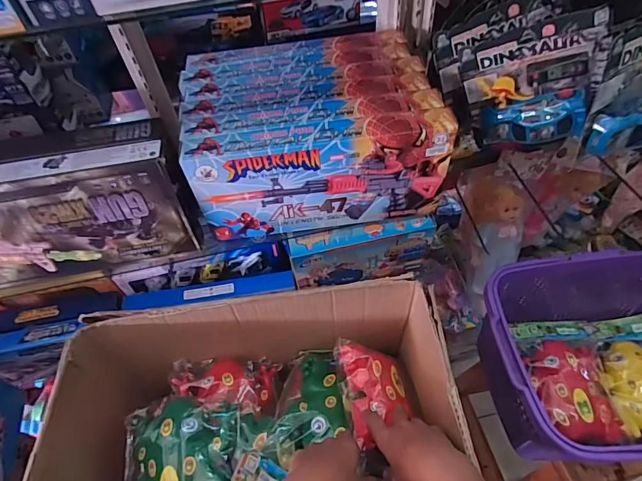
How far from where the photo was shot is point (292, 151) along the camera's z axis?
598 mm

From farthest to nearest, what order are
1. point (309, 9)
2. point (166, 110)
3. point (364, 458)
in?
point (309, 9), point (166, 110), point (364, 458)

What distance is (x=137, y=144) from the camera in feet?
1.97

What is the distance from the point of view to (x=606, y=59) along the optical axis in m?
0.57

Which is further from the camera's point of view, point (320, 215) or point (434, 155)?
point (320, 215)

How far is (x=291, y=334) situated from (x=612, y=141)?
59.0 cm

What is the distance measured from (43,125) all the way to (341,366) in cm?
76.0

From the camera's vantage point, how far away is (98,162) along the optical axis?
569mm

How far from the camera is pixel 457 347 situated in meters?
1.44

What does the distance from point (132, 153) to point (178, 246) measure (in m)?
0.18

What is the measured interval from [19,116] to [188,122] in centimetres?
42.9

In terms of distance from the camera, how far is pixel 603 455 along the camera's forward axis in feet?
1.66

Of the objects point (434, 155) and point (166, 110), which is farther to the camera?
point (166, 110)

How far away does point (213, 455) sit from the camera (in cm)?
51.0

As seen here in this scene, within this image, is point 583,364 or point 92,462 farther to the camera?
point 583,364

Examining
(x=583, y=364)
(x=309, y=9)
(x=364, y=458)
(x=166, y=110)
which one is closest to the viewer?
(x=364, y=458)

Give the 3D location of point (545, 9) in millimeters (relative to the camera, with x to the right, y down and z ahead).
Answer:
(337, -347, 613)

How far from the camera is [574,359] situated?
2.110 ft

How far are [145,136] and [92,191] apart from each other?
0.11 metres

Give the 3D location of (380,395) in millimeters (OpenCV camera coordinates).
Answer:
(82, 216, 567)

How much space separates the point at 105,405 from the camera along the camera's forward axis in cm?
56.5

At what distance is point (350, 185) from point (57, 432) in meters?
0.51

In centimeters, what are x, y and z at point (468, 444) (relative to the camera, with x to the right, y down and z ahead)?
(15.4, 21.3, 42.5)
